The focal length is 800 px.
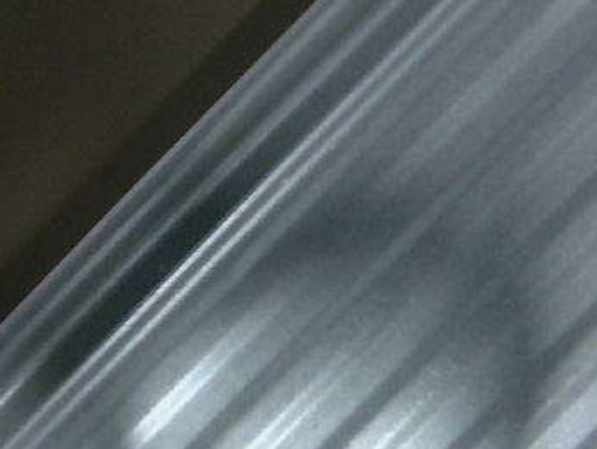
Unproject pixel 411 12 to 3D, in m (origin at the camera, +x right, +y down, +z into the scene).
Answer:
(0.023, -0.042, 0.163)

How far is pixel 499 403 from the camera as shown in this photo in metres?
0.164

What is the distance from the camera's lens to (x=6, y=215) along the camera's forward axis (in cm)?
16.2

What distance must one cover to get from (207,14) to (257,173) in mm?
33

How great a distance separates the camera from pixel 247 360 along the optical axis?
16.2cm

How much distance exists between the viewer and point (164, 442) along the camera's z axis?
6.36 inches

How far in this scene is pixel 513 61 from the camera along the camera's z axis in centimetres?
16.4

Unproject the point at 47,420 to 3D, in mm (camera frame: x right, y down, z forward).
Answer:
(-51, 40, 161)

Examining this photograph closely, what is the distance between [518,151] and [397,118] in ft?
0.084

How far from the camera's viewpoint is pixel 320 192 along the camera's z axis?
162 millimetres

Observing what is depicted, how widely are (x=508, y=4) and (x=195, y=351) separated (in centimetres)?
9.4

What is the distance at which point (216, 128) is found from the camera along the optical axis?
0.529 feet

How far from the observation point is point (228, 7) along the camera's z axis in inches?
6.43

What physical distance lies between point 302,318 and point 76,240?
0.158 ft

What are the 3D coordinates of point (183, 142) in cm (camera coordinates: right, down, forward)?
(-2.3, -1.6, 16.1)

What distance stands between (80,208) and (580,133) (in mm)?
103

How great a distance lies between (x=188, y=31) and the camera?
16.3cm
